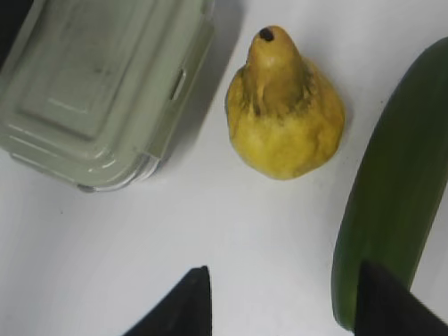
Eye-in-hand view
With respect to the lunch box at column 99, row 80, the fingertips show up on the right side of the frame.
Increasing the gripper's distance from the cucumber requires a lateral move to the left.
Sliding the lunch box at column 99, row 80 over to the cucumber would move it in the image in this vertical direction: down.
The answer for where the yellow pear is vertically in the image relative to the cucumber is up.
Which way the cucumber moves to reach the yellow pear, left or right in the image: left.
